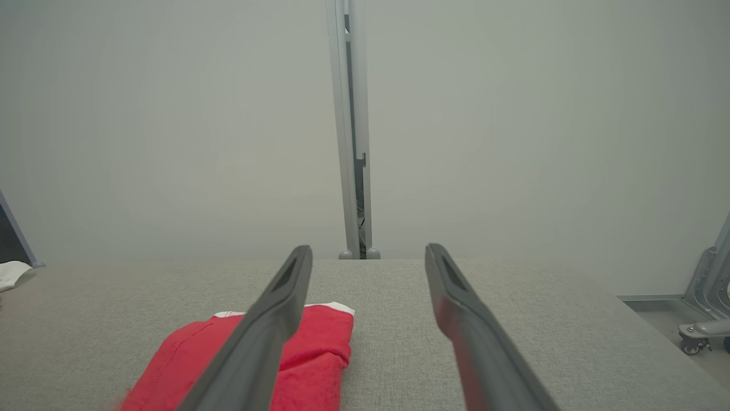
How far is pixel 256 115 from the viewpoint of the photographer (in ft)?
2.09

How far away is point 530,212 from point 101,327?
0.82 meters

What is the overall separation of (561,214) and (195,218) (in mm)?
931

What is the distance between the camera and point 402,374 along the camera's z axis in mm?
245

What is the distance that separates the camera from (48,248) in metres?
0.78

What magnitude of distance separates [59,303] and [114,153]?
0.46 metres

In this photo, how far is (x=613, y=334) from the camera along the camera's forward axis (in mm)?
283

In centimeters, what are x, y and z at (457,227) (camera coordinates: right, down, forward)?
(24.1, -0.4, 72.3)

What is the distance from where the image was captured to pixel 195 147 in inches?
26.24

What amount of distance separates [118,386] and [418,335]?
0.916 ft

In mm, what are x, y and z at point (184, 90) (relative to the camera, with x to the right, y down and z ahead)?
(-403, -311, 620)

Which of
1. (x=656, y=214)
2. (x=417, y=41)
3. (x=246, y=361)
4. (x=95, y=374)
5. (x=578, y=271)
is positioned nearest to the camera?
(x=246, y=361)

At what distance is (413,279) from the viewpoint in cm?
39.8

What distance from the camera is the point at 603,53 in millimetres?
550

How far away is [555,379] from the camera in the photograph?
9.16 inches

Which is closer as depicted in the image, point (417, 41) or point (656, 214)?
point (417, 41)

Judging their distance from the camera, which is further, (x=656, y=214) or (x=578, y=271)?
(x=656, y=214)

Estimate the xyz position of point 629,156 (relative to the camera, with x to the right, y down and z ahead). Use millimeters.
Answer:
(608, -165, 618)

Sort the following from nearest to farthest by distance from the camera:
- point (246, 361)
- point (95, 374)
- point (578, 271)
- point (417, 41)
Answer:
point (246, 361) < point (95, 374) < point (578, 271) < point (417, 41)

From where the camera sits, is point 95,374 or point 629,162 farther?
point 629,162

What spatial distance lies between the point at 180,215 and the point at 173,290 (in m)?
0.43

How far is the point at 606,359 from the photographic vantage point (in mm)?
250

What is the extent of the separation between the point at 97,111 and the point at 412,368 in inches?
34.16
